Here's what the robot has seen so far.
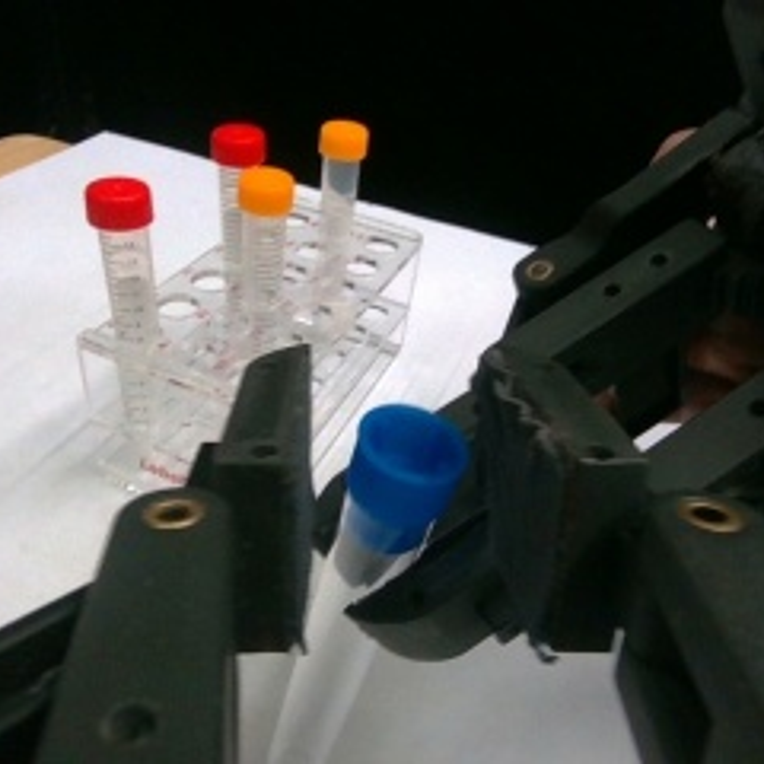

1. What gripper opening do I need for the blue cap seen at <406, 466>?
15 mm
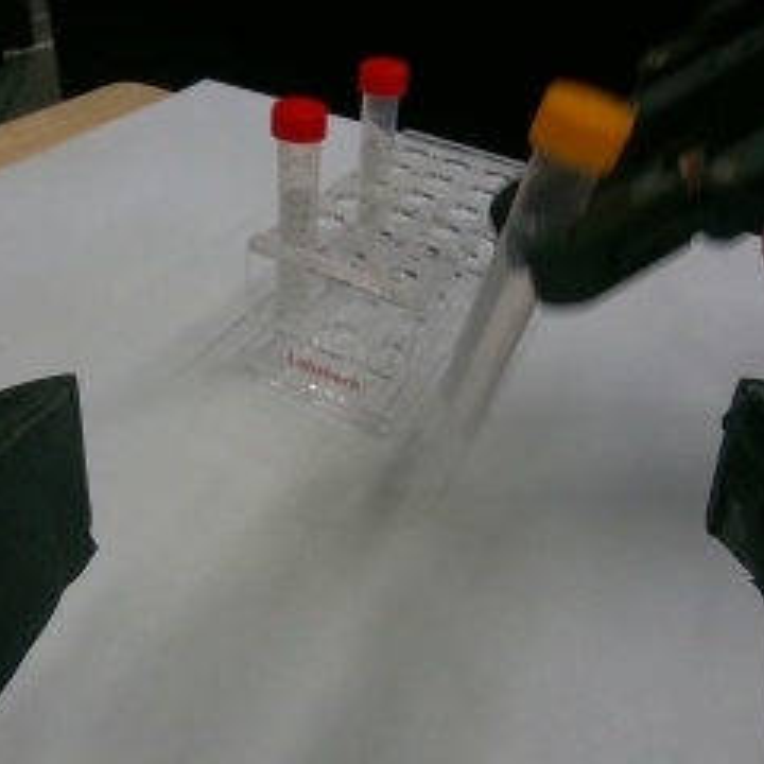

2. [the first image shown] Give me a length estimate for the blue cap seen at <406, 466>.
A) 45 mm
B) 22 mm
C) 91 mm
B
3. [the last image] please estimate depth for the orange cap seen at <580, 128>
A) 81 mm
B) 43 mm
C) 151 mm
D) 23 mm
C
